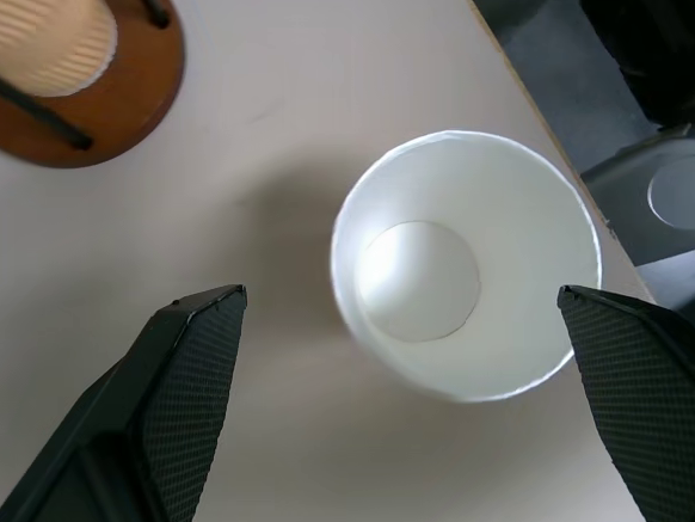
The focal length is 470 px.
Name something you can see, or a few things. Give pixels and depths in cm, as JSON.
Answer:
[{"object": "cup", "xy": [465, 281], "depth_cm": 22.3}]

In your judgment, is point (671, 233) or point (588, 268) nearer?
point (588, 268)

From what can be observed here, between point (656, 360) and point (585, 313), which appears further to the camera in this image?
point (585, 313)

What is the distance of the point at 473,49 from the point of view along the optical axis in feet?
0.79

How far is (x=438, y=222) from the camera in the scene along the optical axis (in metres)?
0.22

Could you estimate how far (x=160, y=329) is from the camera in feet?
0.25

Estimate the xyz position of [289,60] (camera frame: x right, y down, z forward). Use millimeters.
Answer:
(-28, -98, 230)

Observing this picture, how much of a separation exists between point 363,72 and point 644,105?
0.29 m

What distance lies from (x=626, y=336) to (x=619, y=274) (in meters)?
0.16

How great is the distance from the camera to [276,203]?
22.2cm

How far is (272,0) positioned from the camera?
0.23 meters

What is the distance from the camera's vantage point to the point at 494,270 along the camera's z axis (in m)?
0.20

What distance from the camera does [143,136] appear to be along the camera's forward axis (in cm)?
21.6

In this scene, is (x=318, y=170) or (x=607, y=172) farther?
(x=607, y=172)

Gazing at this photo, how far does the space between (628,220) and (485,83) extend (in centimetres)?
22.4

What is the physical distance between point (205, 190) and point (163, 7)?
0.08 metres

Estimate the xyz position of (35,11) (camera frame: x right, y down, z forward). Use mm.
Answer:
(-103, -83, 155)

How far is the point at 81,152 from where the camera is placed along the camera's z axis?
0.681ft
